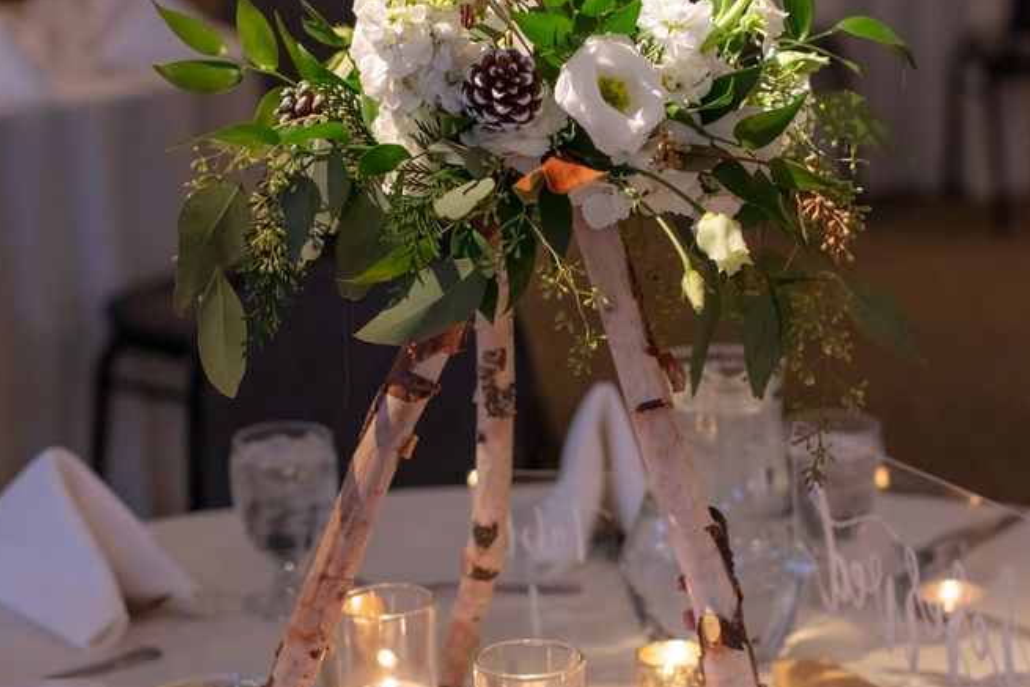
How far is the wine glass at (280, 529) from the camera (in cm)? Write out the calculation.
Edges: (284, 422), (284, 617)
Physical size ≈ 17.0 cm
Size in the image = 617 - 422 = 195 px
Focal length ≈ 2130 px
Distance from the camera = focal length * physical size / size in the image = 2130 * 17.0 / 195 = 185.7 cm
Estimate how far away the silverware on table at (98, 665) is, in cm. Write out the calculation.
Edges: (49, 677), (161, 648)
Physical size ≈ 9.5 cm
Size in the image = sqrt((161 - 49)^2 + (677 - 648)^2) = 116 px
Distance from the camera = focal length * physical size / size in the image = 2130 * 9.5 / 116 = 174.4 cm
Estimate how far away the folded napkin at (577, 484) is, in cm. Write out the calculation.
Edges: (631, 429), (521, 582)
Physical size ≈ 16.7 cm
Size in the image = sqrt((631 - 521)^2 + (582 - 429)^2) = 188 px
Distance from the camera = focal length * physical size / size in the image = 2130 * 16.7 / 188 = 189.2 cm
